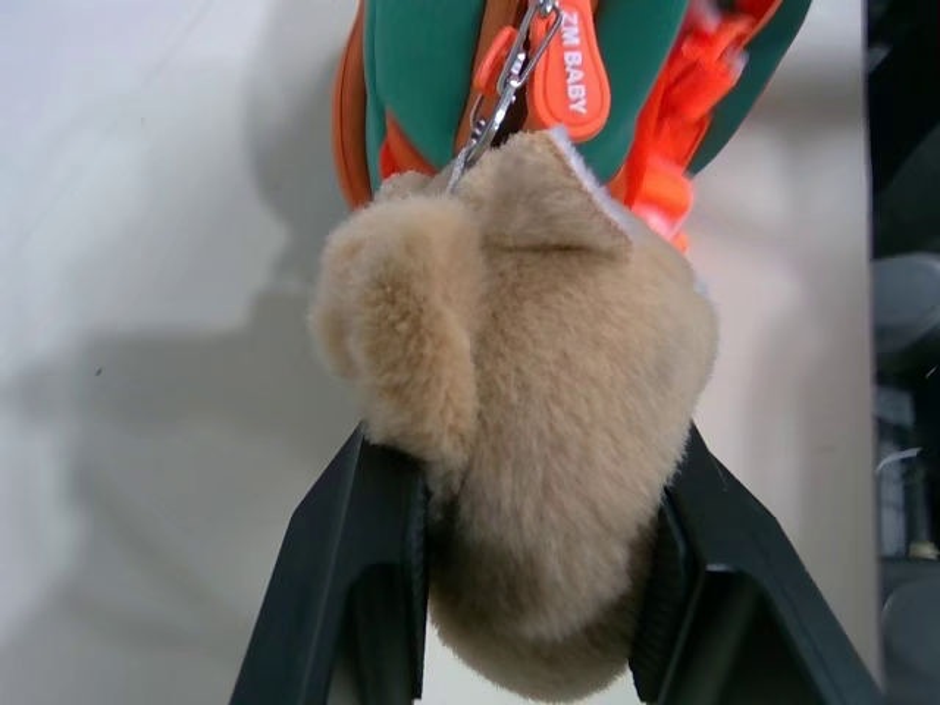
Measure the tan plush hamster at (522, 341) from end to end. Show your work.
Physical size ≈ 5.5 cm
Endpoints: (458, 186), (632, 608)
Size in the image = √((632 − 458)² + (608 − 186)²) = 456 px
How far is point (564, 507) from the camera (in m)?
0.06
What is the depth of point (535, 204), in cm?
6.5
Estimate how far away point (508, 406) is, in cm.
6.4
